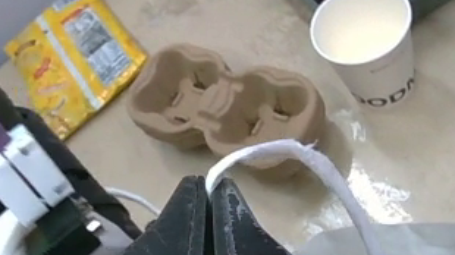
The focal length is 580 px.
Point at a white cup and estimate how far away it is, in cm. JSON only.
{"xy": [360, 28], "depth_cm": 53.6}
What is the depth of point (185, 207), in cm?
11.7
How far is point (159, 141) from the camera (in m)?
0.69
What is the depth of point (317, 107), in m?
0.54
